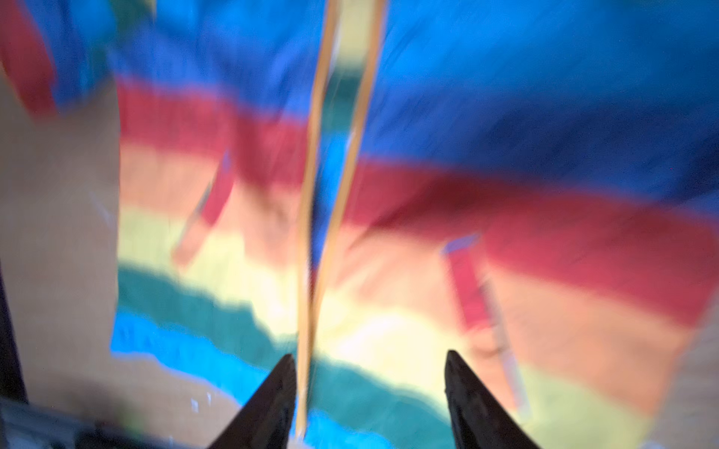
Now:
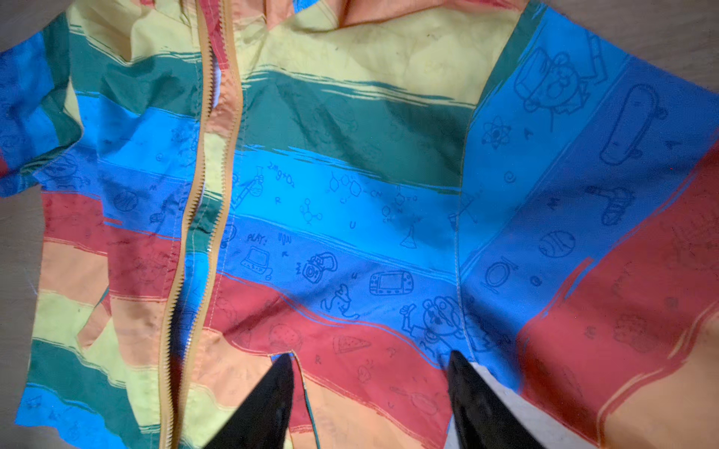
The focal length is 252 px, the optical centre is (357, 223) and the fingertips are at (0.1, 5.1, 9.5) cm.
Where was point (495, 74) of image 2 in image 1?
out of view
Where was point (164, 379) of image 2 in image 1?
[303, 285]
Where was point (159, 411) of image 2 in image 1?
[297, 318]
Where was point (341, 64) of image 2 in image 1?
out of view
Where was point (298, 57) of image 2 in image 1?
out of view
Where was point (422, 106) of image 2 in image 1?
out of view
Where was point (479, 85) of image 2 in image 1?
out of view
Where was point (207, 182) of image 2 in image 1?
[343, 39]
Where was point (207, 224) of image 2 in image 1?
[347, 92]
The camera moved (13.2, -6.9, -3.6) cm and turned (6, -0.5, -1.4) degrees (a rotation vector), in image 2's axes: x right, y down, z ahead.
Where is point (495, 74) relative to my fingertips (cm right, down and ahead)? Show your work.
In image 1: out of view, so can't triangulate
Estimated depth: about 16.1 cm
Right of the camera: about 8.9 cm
Down from the camera: about -8.9 cm
From the fingertips = (right, down, depth) - fingertips = (8.9, -8.9, 16.1) - (0.1, 5.1, 9.5) = (8.8, -14.0, 6.6) cm
Is that point where the fingertips would close? no
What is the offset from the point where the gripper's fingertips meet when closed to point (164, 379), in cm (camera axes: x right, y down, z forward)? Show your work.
In image 1: (303, 285)
Lens distortion: small
Corrected for the turn = (303, 285) rotated by (-6, 0.5, 1.4) degrees = (302, 312)
Disparity in x = 302 - 164 = 138 px
Pixels from centre = 302 - 357 = -55 px
Depth = (focal length * move right - pixels from centre * move ahead) / disparity = (252 * 13.2 - (-55) * (-3.6)) / 138 = (3326.4 - 198) / 138 = 3128.4 / 138 = 22.7 cm
Right of the camera: about -17.5 cm
Down from the camera: about 13.2 cm
From the fingertips = (right, down, depth) - fingertips = (-17.5, 13.2, 22.7) - (0.1, 5.1, 9.5) = (-17.6, 8.1, 13.2) cm
Is that point where the fingertips would close? no
